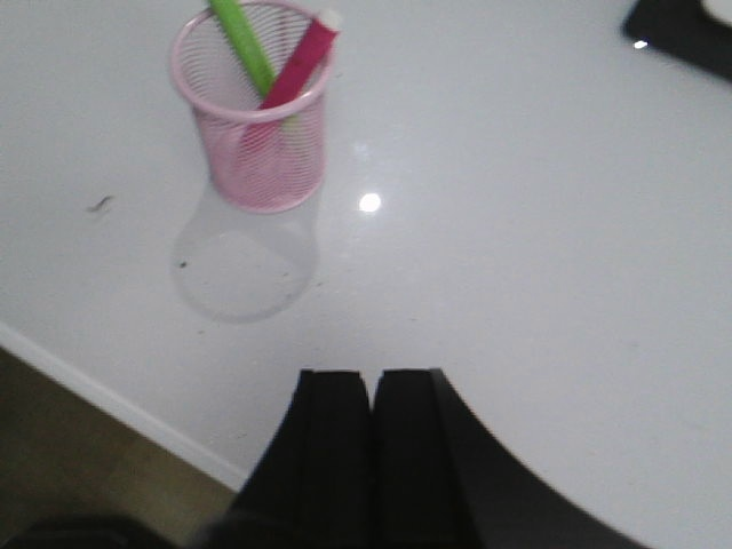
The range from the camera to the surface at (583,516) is 2.9 in.
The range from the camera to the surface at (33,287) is 13.8 in.
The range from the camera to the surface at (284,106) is 11.6 in.
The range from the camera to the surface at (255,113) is 11.5 in.
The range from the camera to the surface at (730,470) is 12.4 in.
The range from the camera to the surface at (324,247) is 14.6 in.
